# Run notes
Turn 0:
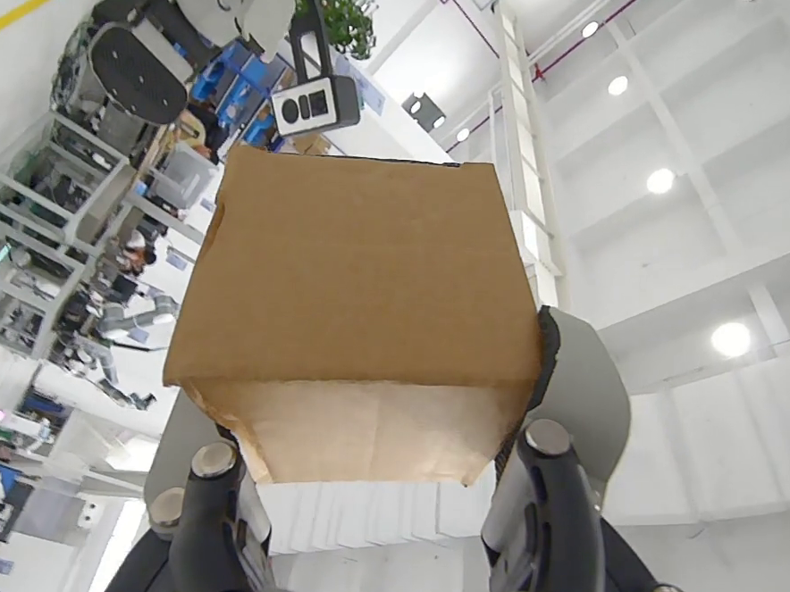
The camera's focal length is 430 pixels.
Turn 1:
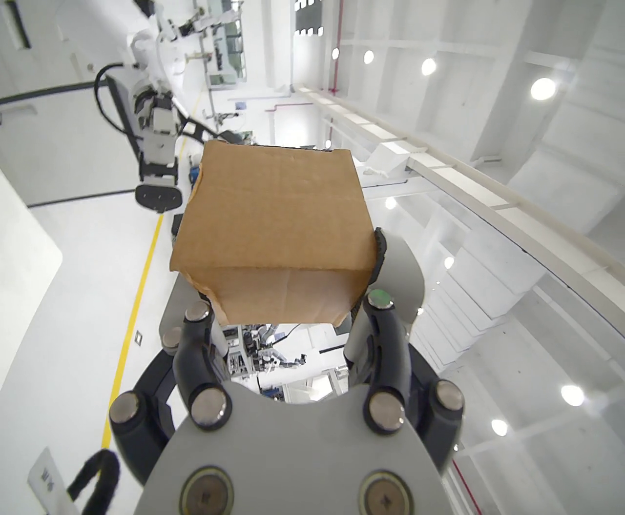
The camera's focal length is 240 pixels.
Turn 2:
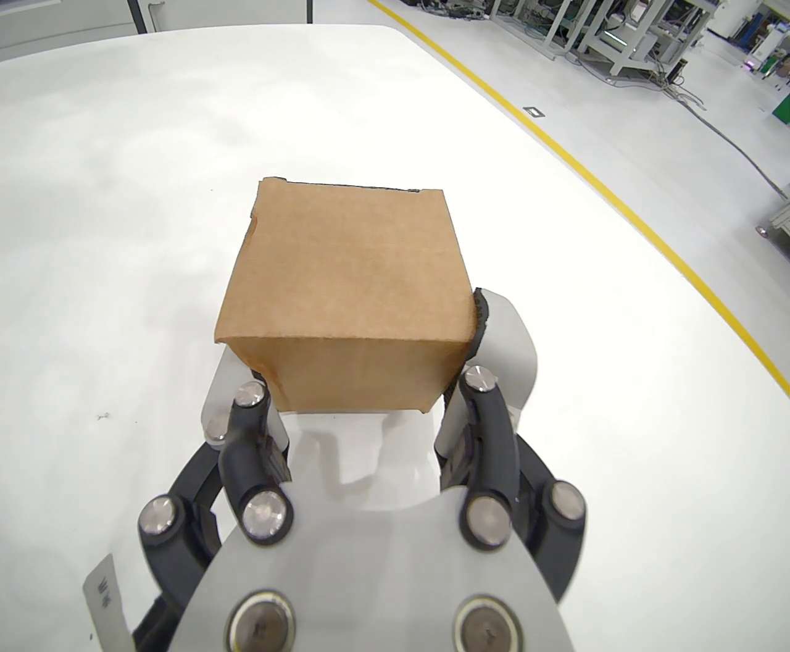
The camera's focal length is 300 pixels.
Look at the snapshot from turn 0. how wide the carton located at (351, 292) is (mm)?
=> approximately 79 mm
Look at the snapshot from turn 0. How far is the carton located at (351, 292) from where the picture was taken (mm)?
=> approximately 99 mm
